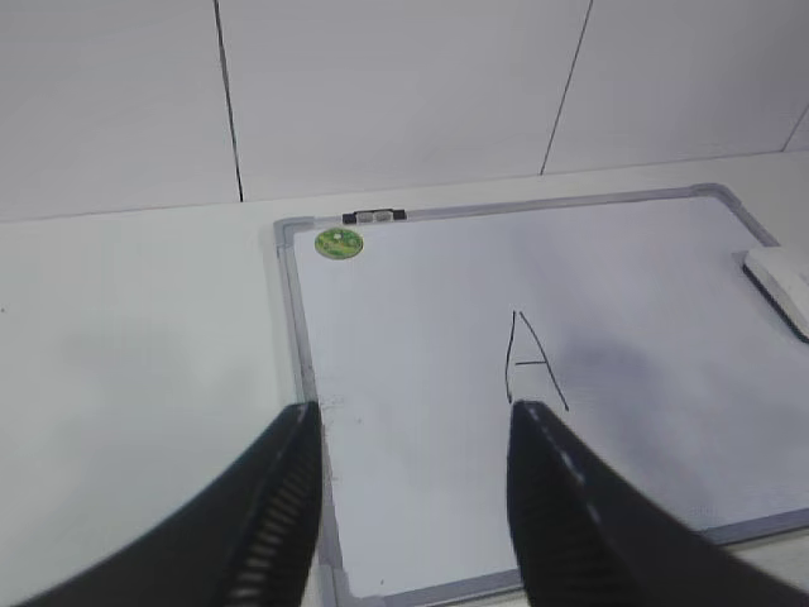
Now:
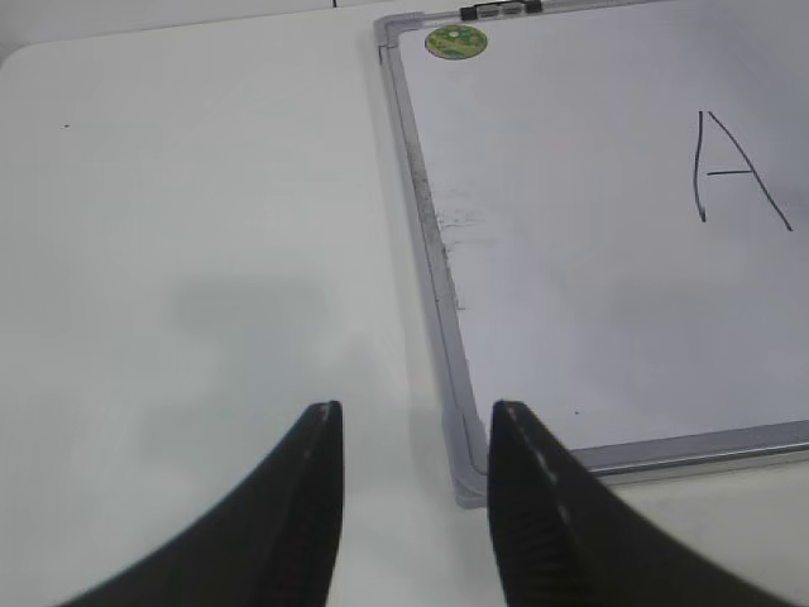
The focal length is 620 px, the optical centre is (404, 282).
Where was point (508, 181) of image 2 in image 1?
[374, 368]
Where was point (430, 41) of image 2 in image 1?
[319, 241]
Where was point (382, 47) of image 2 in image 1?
[280, 247]
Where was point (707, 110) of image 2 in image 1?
[518, 311]
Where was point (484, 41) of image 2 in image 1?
[361, 243]
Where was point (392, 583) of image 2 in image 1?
out of view
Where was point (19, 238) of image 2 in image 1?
out of view
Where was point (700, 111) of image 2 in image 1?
[514, 312]
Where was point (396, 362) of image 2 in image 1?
hidden
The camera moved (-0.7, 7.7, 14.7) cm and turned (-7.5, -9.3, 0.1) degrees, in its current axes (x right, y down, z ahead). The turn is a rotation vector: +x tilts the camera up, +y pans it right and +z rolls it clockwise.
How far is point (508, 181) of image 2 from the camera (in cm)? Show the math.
Same point in image 1: (374, 368)
Lens distortion: small
With the camera's turn undone = (374, 368) rotated by (7.5, 9.3, -0.1) degrees = (475, 286)
Disparity in y = 286 - 181 = 105 px
Pixels from centre = 286 - 282 = 4 px
Depth = (focal length · move down - pixels from centre · move ahead) / disparity = (620 · 7.7 - 4 · 14.7) / 105 = (4774 - 58.8) / 105 = 4715.2 / 105 = 44.9 cm
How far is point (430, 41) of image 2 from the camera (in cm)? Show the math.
Same point in image 1: (319, 241)
Lens distortion: small
With the camera's turn undone = (319, 241) rotated by (7.5, 9.3, -0.1) degrees = (420, 159)
Disparity in y = 159 - 41 = 118 px
Pixels from centre = 159 - 282 = -123 px
Depth = (focal length · move down - pixels from centre · move ahead) / disparity = (620 · 7.7 - (-123) · 14.7) / 118 = (4774 - (-1808.1)) / 118 = 6582.1 / 118 = 55.8 cm
